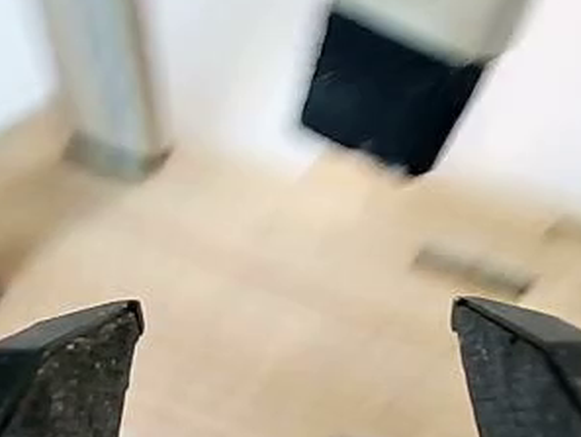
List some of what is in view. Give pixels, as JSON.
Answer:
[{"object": "board", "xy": [222, 355]}]

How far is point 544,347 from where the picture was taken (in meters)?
0.071

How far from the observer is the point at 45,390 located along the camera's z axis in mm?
66

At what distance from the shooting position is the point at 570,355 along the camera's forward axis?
69 mm

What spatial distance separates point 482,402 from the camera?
8.8 centimetres

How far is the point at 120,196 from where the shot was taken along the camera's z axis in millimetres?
238

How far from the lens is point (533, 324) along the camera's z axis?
0.081 metres
